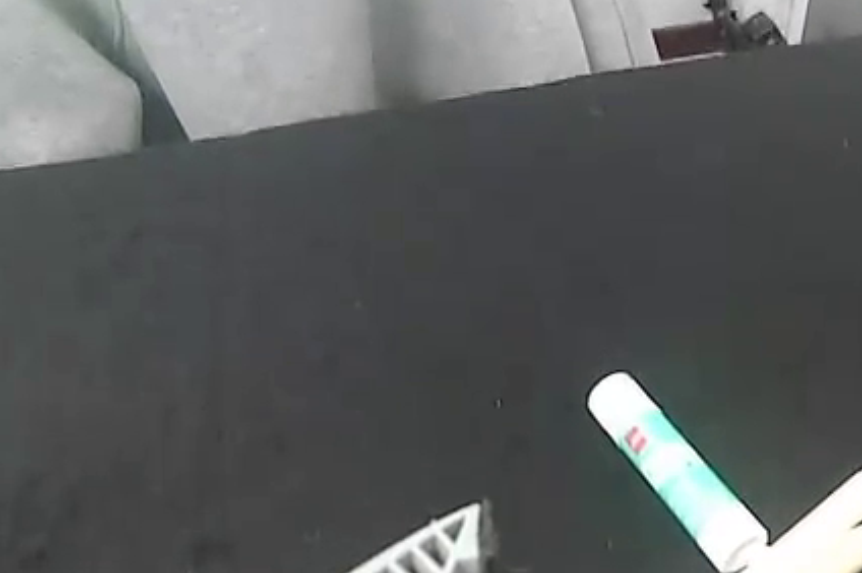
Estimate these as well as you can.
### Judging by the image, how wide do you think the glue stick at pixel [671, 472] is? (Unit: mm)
20 mm

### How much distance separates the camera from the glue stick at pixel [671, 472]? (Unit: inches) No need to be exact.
13 in

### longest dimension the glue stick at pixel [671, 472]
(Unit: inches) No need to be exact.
3 in

